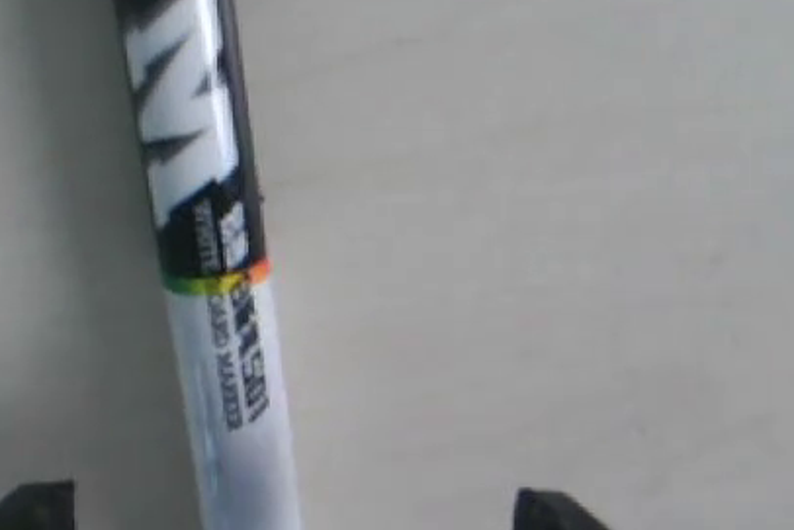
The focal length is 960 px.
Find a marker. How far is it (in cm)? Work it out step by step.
Position in the image: (233, 427)
Edge pixels: (165, 284), (268, 270)
Apparent span = √((268 − 165)² + (284 − 270)²) = 104 px
Physical span ≈ 1.4 cm
Depth = focal length × physical span / apparent span = 960 × 1.4 / 104 = 12.9 cm
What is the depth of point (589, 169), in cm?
13.8
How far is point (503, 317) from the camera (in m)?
0.146
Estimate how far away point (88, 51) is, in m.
0.127
